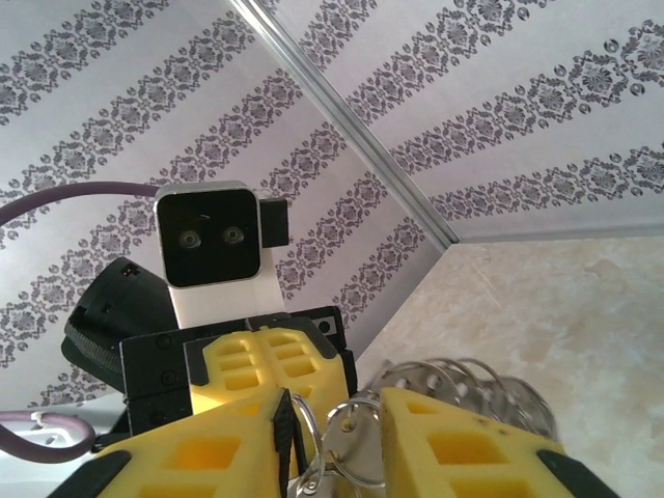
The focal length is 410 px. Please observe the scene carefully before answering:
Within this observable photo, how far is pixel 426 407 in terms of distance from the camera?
8.0 centimetres

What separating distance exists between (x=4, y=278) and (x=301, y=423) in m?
0.737

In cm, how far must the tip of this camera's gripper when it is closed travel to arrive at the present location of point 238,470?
3.7

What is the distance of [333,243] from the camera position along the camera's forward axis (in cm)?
84.2

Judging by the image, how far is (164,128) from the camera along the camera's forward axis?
725 millimetres

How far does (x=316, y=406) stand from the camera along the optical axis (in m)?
0.121

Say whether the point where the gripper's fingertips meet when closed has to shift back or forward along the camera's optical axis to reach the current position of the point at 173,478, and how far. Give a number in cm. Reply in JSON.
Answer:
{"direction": "back", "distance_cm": 3.5}

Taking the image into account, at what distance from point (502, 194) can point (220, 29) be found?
0.598m

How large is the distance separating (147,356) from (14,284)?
0.646m

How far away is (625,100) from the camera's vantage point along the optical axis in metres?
0.445

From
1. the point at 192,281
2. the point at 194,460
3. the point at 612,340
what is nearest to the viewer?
the point at 194,460

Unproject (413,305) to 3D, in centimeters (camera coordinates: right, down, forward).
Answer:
(15.9, 10.2, 80.1)

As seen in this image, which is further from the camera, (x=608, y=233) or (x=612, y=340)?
(x=608, y=233)

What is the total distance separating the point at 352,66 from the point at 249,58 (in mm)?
205

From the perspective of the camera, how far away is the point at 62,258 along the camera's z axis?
0.669 metres

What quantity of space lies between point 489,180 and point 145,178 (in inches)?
23.52

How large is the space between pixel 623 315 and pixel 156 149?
2.416 feet

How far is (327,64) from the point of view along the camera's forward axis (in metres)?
0.769

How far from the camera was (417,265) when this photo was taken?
0.913m

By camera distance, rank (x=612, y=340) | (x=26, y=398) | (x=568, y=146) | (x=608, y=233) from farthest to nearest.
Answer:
(x=26, y=398) > (x=608, y=233) > (x=568, y=146) > (x=612, y=340)

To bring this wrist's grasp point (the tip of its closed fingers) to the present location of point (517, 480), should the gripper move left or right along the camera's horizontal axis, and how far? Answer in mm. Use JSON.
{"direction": "right", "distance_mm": 25}

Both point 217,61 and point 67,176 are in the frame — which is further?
point 217,61

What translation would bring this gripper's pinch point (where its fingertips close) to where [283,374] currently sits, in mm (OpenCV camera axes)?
(-17, 4, 41)

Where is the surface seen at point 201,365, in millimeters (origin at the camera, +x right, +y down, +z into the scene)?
(-44, 38, 139)

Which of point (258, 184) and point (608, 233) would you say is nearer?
point (608, 233)

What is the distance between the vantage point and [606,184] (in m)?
0.540

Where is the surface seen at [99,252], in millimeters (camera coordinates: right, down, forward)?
(-396, -1, 688)
